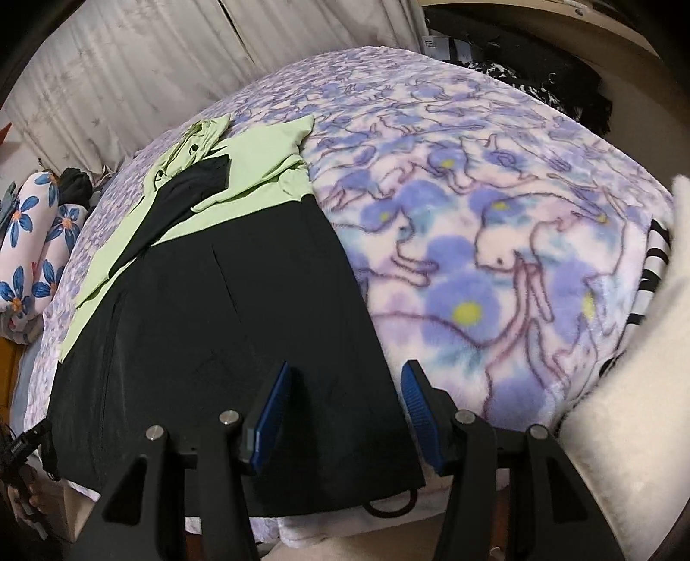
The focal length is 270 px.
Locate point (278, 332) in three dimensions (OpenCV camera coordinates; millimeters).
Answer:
(-40, 21, 151)

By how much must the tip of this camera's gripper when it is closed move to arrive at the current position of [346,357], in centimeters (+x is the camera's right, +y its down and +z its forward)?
(-0.1, -0.6, 0.1)

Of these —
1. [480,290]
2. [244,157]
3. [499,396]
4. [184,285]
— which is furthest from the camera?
[244,157]

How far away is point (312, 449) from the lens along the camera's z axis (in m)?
0.109

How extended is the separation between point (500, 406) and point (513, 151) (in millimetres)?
249

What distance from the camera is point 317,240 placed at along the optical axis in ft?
0.596

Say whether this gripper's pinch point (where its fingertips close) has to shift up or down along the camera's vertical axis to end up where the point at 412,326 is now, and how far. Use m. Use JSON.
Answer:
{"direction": "up", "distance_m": 0.022}

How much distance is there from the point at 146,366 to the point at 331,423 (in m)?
0.172

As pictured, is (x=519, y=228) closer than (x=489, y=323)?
No

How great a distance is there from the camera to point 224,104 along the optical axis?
2.455 feet

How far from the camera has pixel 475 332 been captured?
0.115 metres

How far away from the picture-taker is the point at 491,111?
0.271 m

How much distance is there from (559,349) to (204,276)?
25.8cm

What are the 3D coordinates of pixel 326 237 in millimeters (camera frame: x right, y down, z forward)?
(-13, -41, 180)

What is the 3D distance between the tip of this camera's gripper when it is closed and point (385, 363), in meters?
0.019

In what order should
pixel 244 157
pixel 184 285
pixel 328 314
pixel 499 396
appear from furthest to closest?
pixel 244 157
pixel 184 285
pixel 328 314
pixel 499 396

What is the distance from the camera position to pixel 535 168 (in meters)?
0.177

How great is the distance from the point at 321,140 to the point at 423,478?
38.8 centimetres

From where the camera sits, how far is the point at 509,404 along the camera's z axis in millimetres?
96

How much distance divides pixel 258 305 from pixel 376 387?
3.72 inches

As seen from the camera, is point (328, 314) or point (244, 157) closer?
point (328, 314)

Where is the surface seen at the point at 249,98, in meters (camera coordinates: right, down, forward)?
(-0.311, -0.642, 0.636)

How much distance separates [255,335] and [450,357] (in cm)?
11.1

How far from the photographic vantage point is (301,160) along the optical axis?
0.286 m

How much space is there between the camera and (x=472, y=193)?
175mm

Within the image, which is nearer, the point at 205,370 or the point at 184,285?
the point at 205,370

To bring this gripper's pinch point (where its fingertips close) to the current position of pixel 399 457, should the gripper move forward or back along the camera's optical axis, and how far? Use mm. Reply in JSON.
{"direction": "back", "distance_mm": 30}
